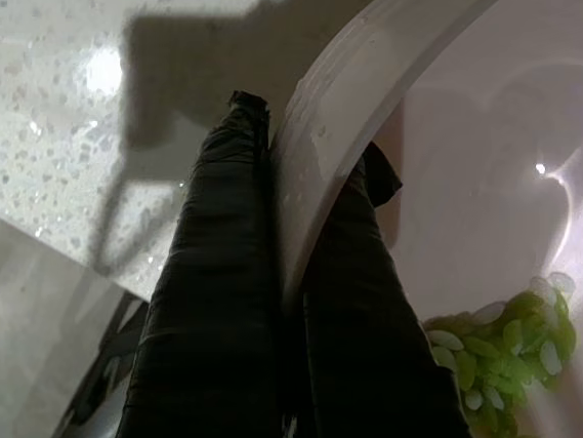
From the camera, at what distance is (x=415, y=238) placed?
0.164 metres

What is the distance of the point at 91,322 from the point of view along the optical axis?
113.5 centimetres

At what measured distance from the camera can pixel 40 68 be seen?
207 millimetres

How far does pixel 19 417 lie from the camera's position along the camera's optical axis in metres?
1.184

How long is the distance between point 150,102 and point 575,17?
0.422 ft

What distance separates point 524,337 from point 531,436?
22 millimetres

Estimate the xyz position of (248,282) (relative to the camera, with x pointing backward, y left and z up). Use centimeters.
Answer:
(-9.1, 0.6, -0.9)

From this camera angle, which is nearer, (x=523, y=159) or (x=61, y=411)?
(x=523, y=159)

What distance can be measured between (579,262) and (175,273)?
11.6 cm

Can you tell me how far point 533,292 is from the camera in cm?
17.1

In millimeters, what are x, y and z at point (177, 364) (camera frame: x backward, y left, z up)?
(-80, 14, -17)

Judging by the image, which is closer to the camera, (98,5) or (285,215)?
(285,215)

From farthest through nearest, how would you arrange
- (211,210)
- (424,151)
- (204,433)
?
1. (424,151)
2. (211,210)
3. (204,433)

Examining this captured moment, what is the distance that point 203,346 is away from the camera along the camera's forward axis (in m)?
0.082

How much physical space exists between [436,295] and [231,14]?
0.361ft

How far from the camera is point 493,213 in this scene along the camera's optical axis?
166 millimetres

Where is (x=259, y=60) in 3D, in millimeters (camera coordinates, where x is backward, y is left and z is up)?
(-221, 11, 53)

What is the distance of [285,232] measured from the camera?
10.2 centimetres

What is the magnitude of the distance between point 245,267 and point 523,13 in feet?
0.292

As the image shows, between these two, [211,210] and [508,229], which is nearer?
[211,210]

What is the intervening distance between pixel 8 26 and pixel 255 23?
0.079 meters

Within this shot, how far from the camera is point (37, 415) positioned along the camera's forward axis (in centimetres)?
118.7

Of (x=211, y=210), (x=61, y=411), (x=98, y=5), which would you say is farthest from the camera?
(x=61, y=411)
